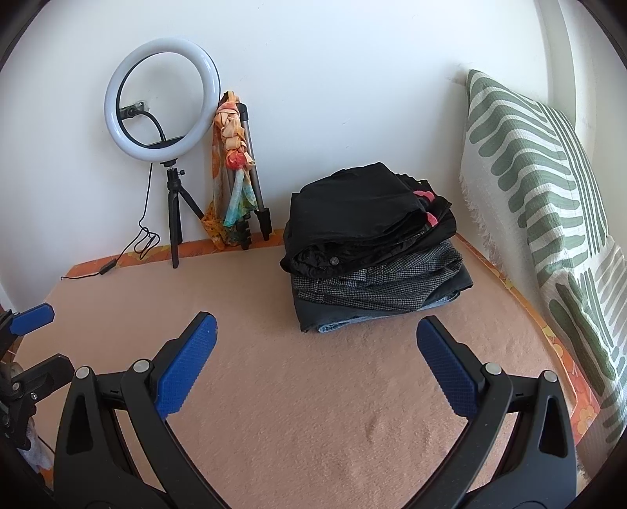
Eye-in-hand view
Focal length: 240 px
nearer the camera? the plain white wall at (333,78) or the spot at (275,221)
Answer:
The plain white wall at (333,78) sits closer.
Which of these two is further from the camera: the spot at (294,439), the spot at (153,349)?
Answer:
The spot at (153,349) is the more distant one.
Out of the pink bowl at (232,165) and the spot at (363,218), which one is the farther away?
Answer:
The camera can't see the pink bowl from here.
Please identify which of the spot at (232,424) and the spot at (131,188) is nearest the camera.
Answer:
That would be the spot at (232,424).
At which pixel can you see a peach blanket, and how far away, in cm?
Answer:
(314,392), 24.3 centimetres
